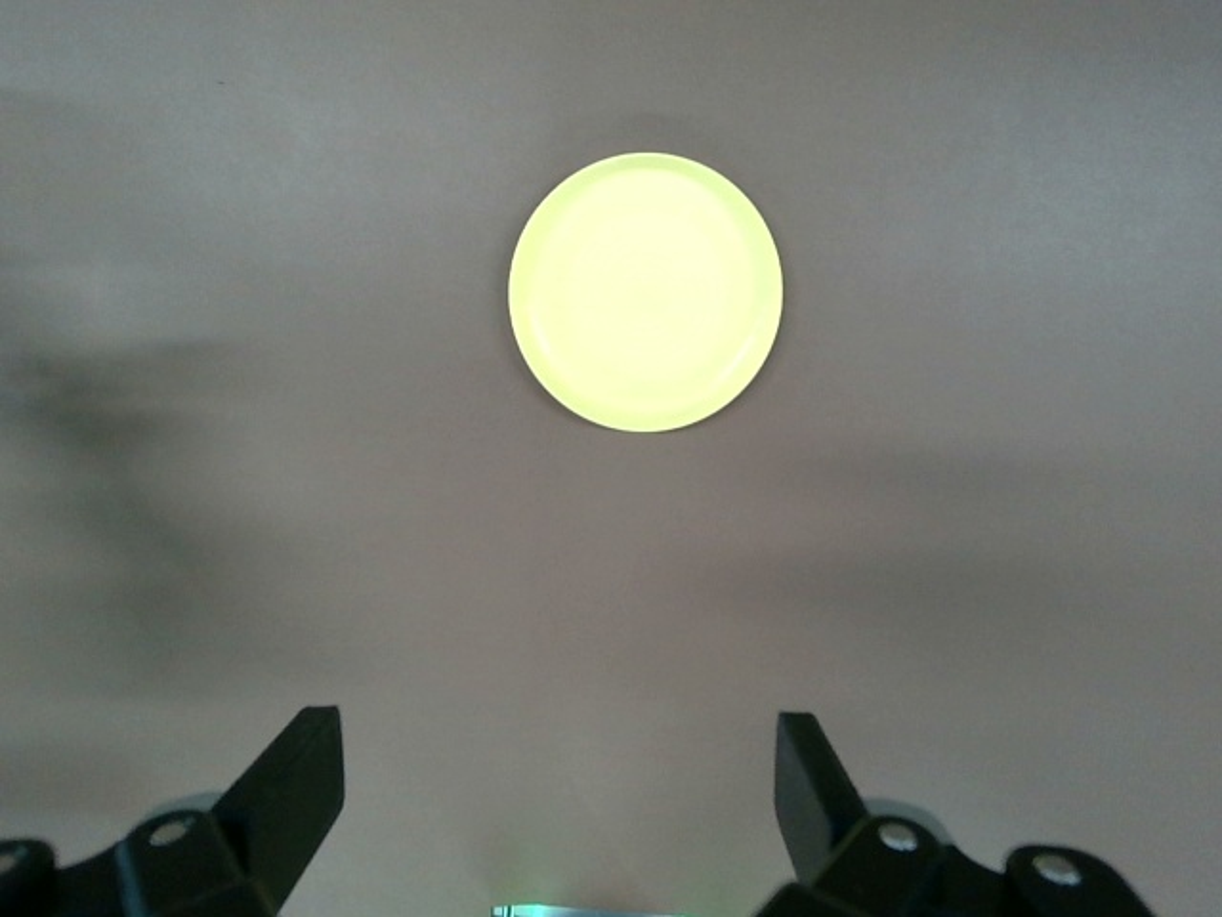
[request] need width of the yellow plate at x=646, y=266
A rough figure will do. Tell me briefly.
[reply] About 18 cm.
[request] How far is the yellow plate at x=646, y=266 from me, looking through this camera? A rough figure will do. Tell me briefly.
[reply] 50 cm or so.
